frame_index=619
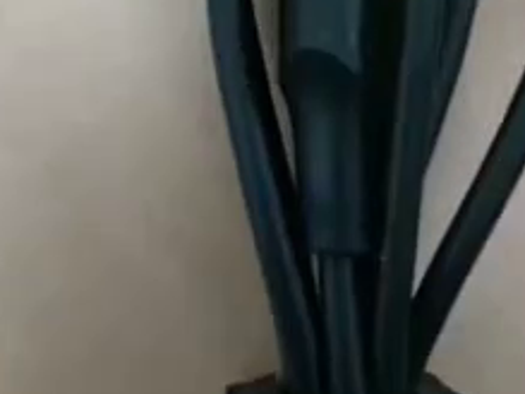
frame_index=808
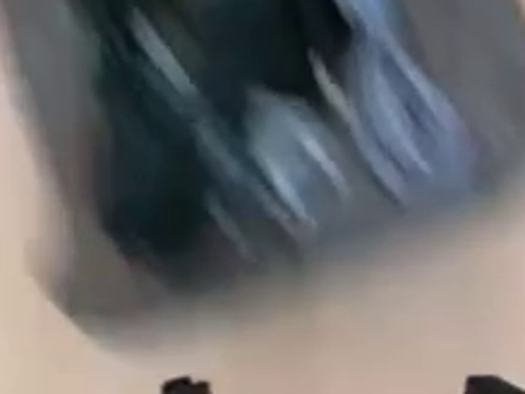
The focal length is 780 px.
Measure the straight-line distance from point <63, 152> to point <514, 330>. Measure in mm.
177
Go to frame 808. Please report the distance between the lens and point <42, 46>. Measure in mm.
311
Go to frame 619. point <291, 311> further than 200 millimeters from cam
No
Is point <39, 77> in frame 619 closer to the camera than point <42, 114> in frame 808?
Yes
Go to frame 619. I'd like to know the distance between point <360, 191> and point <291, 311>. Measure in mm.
16
